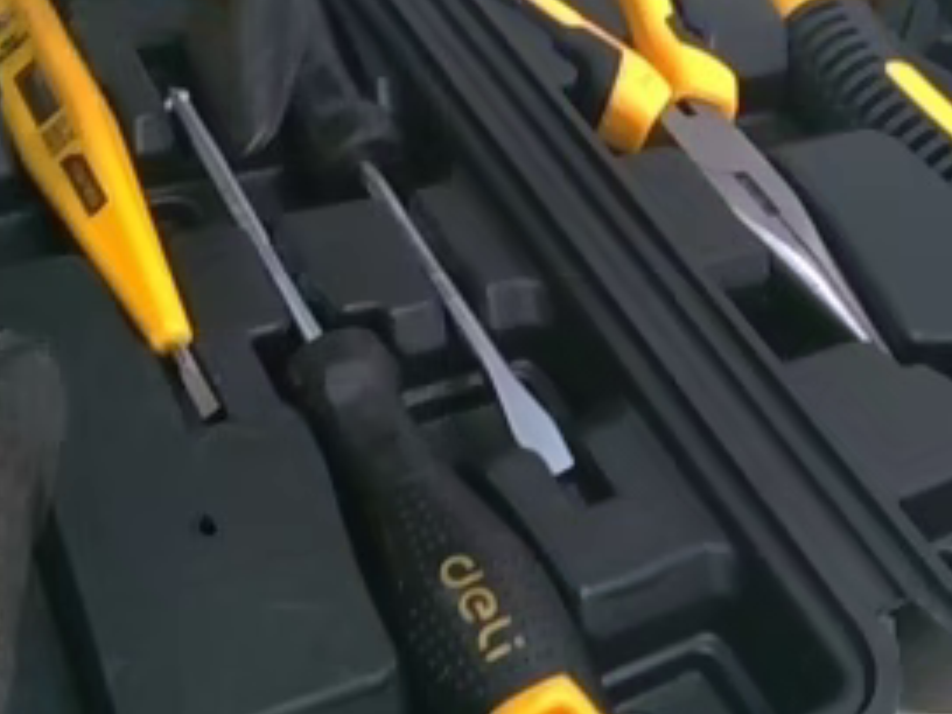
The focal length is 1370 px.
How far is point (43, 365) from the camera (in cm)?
10.2
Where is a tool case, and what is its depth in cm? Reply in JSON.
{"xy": [796, 547], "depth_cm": 20.8}
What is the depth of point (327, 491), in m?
0.205
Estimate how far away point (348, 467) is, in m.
0.208
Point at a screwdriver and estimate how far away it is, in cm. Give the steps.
Position in the image: (57, 120)
Endpoints: (53, 207), (131, 168)
Size in the image = sqrt((131 - 53)^2 + (207 - 168)^2) = 87 px
Physical size: about 1.5 cm
Depth = focal length * physical size / size in the image = 1370 * 1.5 / 87 = 23.6 cm
